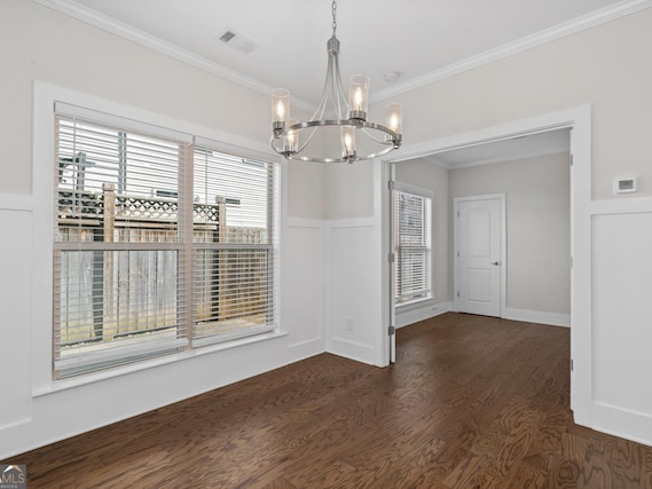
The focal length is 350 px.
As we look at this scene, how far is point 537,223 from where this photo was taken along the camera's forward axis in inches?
230

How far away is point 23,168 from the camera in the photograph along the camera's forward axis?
2.13 meters

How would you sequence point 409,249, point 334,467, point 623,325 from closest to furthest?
point 334,467 < point 623,325 < point 409,249

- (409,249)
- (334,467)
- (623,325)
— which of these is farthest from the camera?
(409,249)

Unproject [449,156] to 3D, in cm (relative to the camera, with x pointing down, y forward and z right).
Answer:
(-150, 608, 210)

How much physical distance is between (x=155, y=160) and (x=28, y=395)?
5.75 ft

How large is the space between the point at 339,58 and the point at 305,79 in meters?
0.49

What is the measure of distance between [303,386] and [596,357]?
2.22 meters

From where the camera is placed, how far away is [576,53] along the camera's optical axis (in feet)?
8.43

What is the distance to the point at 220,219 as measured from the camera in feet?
10.5

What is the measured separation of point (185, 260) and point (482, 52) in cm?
299

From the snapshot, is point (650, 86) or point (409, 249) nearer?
point (650, 86)

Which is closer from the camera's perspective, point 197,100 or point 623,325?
point 623,325

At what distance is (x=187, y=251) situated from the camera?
2919 mm

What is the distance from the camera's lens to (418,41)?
279cm

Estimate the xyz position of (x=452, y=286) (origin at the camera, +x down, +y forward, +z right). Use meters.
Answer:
(0.80, 6.74, 2.37)

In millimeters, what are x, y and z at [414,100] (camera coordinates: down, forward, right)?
(-1391, 3437, 848)

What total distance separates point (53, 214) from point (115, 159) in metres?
0.56

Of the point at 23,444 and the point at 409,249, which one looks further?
the point at 409,249

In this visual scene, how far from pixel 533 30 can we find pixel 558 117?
26.8 inches

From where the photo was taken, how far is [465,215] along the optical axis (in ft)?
21.7

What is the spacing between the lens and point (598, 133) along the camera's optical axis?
2469mm

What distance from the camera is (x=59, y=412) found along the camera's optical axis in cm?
223
